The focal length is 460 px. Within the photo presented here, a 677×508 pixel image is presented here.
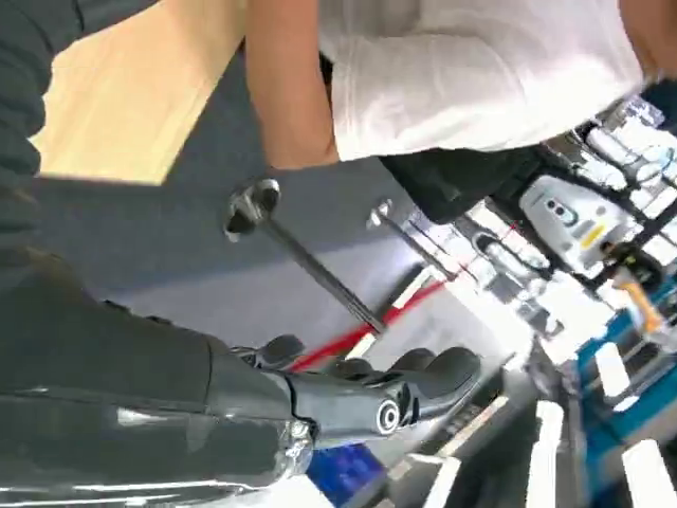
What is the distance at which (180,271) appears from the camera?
209.5 centimetres

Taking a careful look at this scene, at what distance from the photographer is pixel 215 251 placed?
220.1 cm

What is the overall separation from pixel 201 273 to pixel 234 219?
0.364m

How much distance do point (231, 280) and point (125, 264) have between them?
2.631 ft

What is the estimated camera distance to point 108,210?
4.981 feet

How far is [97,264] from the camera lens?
5.448 ft

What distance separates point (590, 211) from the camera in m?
1.513

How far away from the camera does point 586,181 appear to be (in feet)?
5.150

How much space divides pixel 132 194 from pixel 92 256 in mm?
280

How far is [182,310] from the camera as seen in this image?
2.374 m

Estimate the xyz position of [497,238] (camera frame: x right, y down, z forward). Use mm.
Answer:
(614, -59, 1754)

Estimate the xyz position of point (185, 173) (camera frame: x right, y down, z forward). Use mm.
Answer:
(-552, -292, 1664)

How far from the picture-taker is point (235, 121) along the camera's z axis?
1664 millimetres

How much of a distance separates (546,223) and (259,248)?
146.5 cm

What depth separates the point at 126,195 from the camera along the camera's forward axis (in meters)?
1.531

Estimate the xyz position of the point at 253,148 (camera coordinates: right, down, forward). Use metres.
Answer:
(-0.341, -0.423, 1.849)
